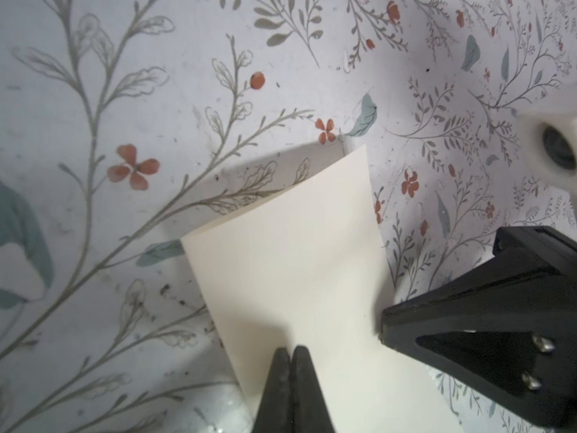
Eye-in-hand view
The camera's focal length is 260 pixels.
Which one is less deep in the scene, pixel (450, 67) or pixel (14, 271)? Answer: Pixel (14, 271)
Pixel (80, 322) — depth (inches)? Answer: 3.2 in
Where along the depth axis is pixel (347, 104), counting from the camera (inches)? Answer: 5.3 in
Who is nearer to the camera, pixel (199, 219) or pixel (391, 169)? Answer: Pixel (199, 219)
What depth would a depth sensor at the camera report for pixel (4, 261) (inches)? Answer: 2.8 in
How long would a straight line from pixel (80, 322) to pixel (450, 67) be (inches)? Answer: 9.5 in
